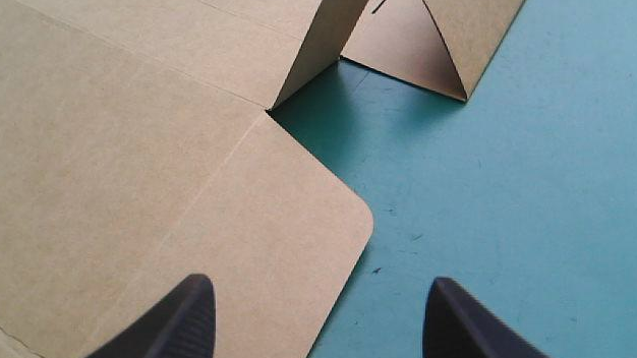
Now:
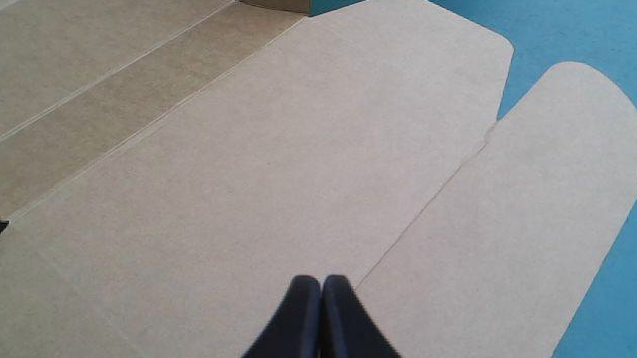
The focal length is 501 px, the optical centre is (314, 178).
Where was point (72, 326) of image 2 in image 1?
out of view
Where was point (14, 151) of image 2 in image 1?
out of view
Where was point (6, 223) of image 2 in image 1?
out of view
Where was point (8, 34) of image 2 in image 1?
out of view
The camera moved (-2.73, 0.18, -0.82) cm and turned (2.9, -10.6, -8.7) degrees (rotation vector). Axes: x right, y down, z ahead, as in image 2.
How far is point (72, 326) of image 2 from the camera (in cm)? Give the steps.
In image 1: out of view, so can't triangulate
Depth by eye ≈ 27.3 cm
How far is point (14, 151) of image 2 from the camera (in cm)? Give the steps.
In image 1: out of view, so can't triangulate
Depth by eye ≈ 35.9 cm
